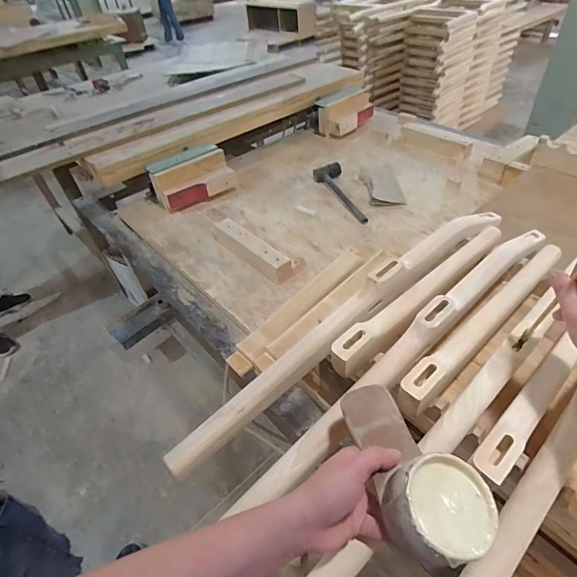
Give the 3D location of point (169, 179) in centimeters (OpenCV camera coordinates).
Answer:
(-37.6, -34.3, 121.3)

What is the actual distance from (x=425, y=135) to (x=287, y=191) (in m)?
0.57

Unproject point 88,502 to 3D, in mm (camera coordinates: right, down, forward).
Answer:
(-713, 763, 1350)

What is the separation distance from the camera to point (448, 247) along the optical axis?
2.154 ft

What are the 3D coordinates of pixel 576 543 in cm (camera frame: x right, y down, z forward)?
(30.6, 27.1, 37.9)

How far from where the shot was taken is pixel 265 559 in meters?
0.30

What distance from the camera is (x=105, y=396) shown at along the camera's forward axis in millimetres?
1656

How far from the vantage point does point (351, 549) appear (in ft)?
1.14

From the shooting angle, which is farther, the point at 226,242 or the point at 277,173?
the point at 277,173

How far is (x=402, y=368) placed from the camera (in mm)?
483

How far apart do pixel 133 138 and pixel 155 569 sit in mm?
1273

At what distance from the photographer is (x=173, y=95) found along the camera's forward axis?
65.12 inches

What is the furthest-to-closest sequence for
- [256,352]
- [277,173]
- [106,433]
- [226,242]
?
[106,433] > [277,173] > [226,242] > [256,352]

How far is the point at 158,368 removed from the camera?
1757mm

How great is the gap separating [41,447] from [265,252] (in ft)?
3.91

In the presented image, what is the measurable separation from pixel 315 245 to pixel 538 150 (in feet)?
2.07

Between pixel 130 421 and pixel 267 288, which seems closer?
pixel 267 288

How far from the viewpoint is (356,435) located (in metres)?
0.37

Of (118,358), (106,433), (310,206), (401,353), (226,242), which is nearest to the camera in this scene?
(401,353)

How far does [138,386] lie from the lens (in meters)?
1.69

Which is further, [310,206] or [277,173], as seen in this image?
[277,173]

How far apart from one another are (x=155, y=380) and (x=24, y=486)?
56.6cm

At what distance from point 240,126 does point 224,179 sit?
0.944 feet
